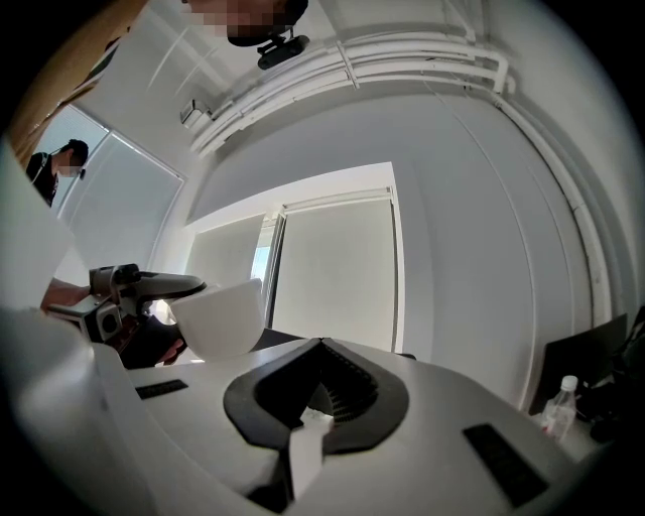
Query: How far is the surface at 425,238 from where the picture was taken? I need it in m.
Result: The camera is 0.465m from the surface at 425,238.
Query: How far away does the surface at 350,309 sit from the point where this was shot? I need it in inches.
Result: Maybe 27.2in.
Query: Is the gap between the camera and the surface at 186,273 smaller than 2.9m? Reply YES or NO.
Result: YES
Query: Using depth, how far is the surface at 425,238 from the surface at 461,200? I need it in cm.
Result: Best guess: 25.0cm.
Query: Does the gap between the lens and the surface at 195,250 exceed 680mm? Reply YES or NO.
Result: YES
